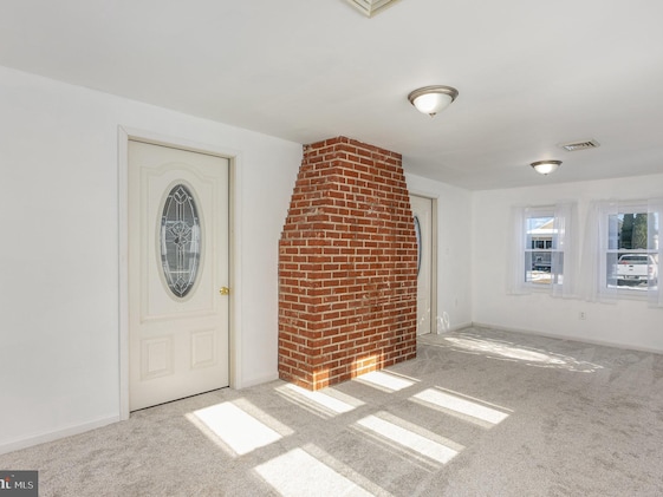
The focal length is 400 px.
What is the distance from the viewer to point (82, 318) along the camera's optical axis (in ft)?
8.72

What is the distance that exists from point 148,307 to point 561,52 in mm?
3186

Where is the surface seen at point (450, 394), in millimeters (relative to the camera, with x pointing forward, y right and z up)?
(3421, 1036, -1270)

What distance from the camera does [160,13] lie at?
5.83 feet

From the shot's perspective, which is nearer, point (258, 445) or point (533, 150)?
point (258, 445)

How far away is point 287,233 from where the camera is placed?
12.4 feet

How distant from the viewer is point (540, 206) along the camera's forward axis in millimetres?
5978

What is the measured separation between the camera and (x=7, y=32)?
6.45 ft

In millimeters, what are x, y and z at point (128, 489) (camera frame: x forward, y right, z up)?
(2070, -1056, -1253)

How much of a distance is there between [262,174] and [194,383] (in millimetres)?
1924

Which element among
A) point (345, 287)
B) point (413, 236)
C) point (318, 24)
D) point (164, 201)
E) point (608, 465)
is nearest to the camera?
point (318, 24)

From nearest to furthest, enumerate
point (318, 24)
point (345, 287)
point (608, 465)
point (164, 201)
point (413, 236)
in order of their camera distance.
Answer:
1. point (318, 24)
2. point (608, 465)
3. point (164, 201)
4. point (345, 287)
5. point (413, 236)

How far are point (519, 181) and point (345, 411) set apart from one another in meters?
4.36

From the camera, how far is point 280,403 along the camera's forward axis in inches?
126

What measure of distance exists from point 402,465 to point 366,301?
1.82 meters

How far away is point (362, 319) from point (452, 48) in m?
2.58

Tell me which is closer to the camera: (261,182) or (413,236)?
(261,182)

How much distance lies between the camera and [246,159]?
3534mm

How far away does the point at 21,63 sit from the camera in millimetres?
2305

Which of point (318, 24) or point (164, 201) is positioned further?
point (164, 201)

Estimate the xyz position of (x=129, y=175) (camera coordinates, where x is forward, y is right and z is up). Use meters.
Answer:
(2.97, -1.50, 0.55)

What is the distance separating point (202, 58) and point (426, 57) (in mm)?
1226

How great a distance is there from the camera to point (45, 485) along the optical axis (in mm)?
2089
